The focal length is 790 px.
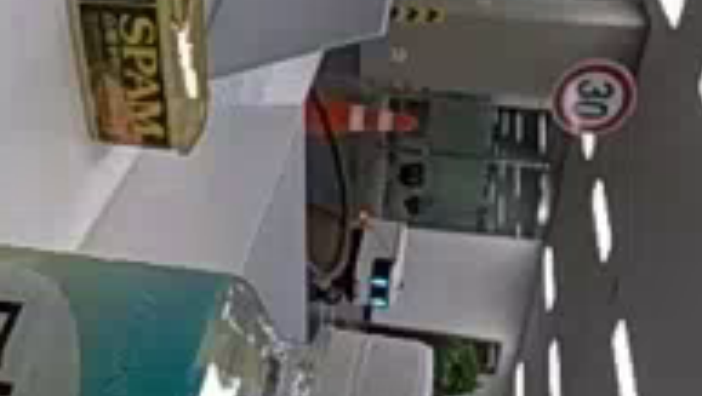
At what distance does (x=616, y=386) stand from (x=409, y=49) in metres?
3.793

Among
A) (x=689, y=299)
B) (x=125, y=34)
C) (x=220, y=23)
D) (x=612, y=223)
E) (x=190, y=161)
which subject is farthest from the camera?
(x=612, y=223)

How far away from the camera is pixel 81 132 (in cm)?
39.6

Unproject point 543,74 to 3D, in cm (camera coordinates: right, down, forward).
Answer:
(184.9, -118.7, 816.3)

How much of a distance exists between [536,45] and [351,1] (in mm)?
7513

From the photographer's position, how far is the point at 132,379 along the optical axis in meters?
0.116

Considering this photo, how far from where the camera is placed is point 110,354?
4.63 inches

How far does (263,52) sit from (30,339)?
77.7 centimetres

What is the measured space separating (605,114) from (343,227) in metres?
3.047

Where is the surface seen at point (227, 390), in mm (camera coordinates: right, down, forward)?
(-20, 31, 124)

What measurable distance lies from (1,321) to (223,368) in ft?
0.120

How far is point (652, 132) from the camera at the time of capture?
6.844 meters

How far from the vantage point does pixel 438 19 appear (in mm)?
8010

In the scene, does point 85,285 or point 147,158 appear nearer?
point 85,285

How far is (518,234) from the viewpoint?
395.01 inches

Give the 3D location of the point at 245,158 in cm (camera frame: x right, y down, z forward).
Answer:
(-6.3, -2.3, 46.1)

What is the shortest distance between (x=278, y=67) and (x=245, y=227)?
932 millimetres

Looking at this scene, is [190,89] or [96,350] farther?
[190,89]

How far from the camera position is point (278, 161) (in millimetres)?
457

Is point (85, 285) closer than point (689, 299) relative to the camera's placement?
Yes

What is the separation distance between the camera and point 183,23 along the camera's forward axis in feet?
1.296

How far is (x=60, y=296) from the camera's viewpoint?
124 millimetres

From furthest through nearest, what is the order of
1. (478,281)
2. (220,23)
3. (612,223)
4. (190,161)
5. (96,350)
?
(478,281) > (612,223) > (220,23) > (190,161) > (96,350)
